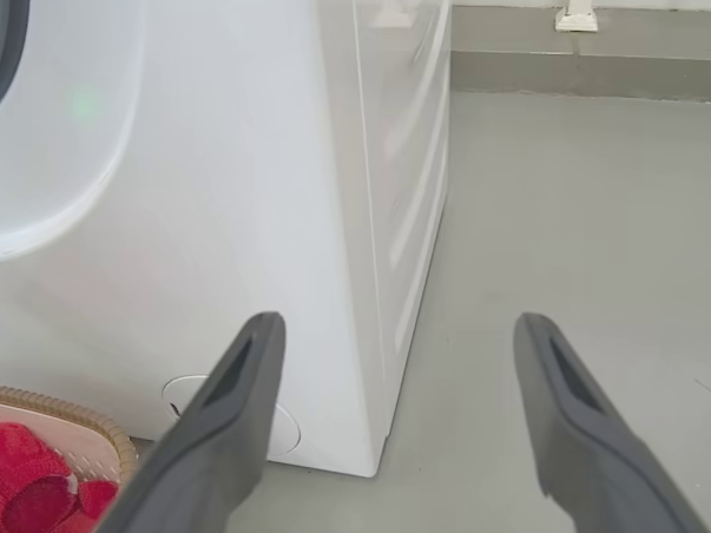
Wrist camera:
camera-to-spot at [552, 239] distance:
71.7 centimetres.
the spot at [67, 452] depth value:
42.4 centimetres.
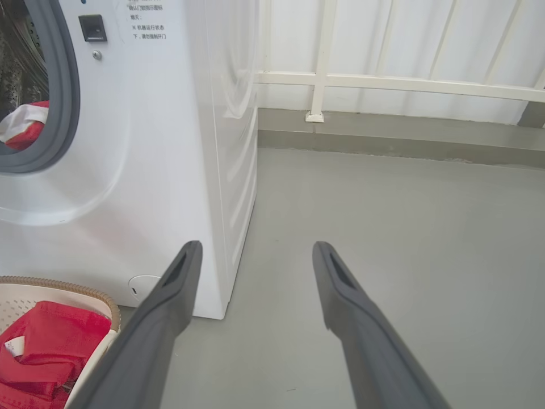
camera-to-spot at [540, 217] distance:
83.5 centimetres.
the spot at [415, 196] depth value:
89.9 centimetres.
